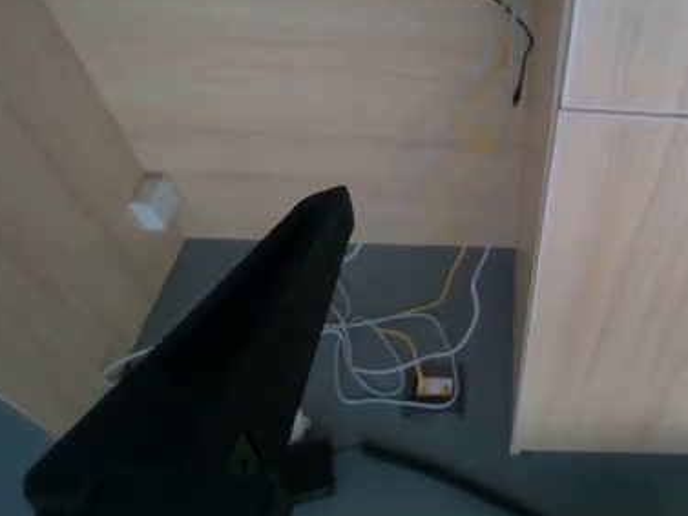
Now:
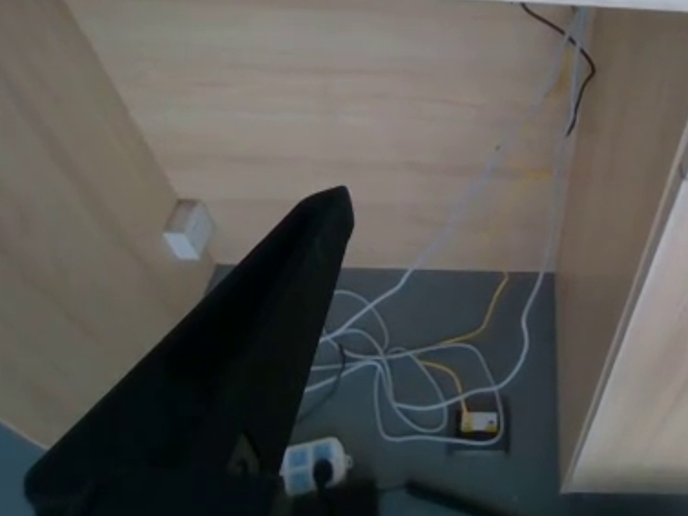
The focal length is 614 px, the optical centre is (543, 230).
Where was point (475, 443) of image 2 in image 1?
[430, 407]
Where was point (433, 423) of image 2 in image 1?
[390, 387]
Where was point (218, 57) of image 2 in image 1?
[177, 29]
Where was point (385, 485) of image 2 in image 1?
[341, 445]
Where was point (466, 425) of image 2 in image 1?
[422, 390]
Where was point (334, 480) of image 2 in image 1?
[292, 440]
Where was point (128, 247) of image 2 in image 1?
[93, 213]
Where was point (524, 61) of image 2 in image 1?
[469, 33]
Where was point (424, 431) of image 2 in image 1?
[381, 394]
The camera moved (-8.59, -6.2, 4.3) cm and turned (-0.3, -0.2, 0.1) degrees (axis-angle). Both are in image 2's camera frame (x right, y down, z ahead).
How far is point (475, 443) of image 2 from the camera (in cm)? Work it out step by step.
Same point in image 1: (430, 407)
Lens distortion: small
Corrected for the turn = (430, 407) rotated by (0.3, 0.2, -0.1) degrees = (433, 404)
Disparity in x = 433 − 475 = -42 px
Pixels from centre = 433 − 543 = -110 px
Depth = (focal length × move right − pixels from centre × move ahead) ÷ disparity = (614 × (-8.59) − (-110) × 4.3) ÷ (-42) = (-5274.26 − (-473)) ÷ (-42) = -4801.26 ÷ (-42) = 114.3 cm
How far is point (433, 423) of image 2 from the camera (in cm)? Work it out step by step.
Same point in image 1: (390, 387)
Lens distortion: small
Corrected for the turn = (390, 387) rotated by (0.3, 0.2, -0.1) degrees = (393, 384)
Disparity in x = 393 − 433 = -40 px
Pixels from centre = 393 − 543 = -150 px
Depth = (focal length × move right − pixels from centre × move ahead) ÷ disparity = (614 × (-8.59) − (-150) × 4.3) ÷ (-40) = (-5274.26 − (-645)) ÷ (-40) = -4629.26 ÷ (-40) = 115.7 cm
